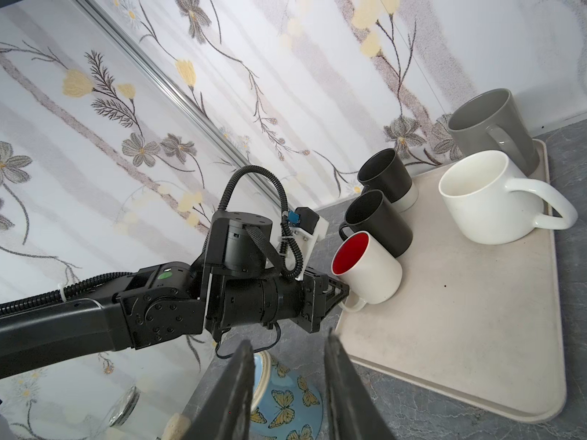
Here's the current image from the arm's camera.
Turned upside down by a half turn, would the image show the handle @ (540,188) in its right half?
Answer:
no
A curtain drawn sideways across the camera's view hides the blue butterfly mug @ (286,402) sooner than the white mug @ (492,199). Was it drawn from the right or left?
Answer:
left
After exchanging the two side halves of this picture, would the left half contain the handle?
Answer:
yes
Would sliding the blue butterfly mug @ (286,402) a little leftward in the image bring it nearer to the white mug @ (492,199)?
Answer:
no
